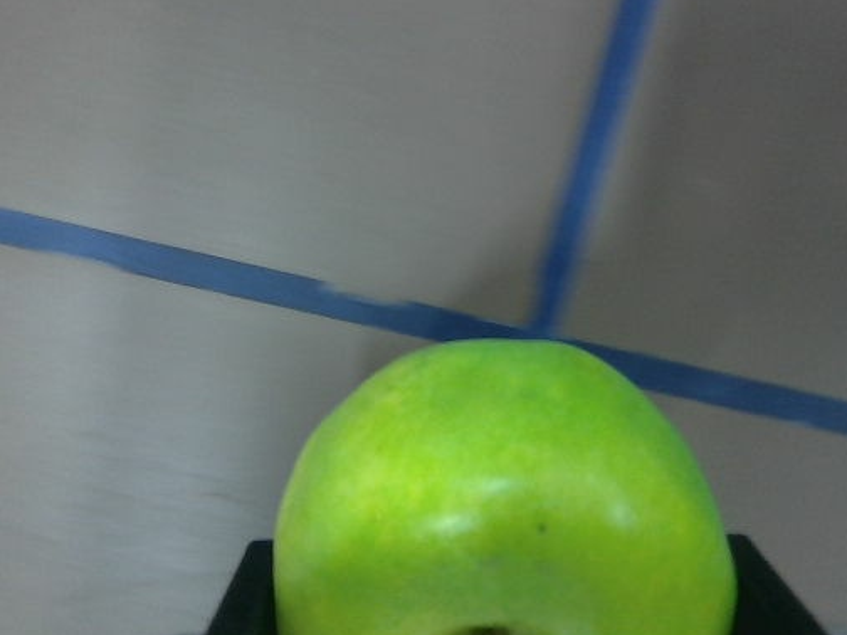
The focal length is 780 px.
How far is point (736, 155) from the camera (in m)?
0.22
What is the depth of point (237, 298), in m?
0.23
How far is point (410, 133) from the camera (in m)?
0.22
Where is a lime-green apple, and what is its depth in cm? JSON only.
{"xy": [498, 516], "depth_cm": 11.5}
